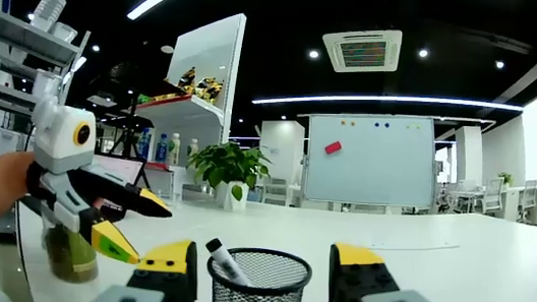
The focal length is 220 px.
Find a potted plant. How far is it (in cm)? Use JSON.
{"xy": [231, 170], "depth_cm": 90.4}
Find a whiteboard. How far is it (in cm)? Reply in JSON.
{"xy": [382, 165], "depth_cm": 121.6}
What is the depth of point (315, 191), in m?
1.372
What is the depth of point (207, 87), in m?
1.202
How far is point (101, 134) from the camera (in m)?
5.473
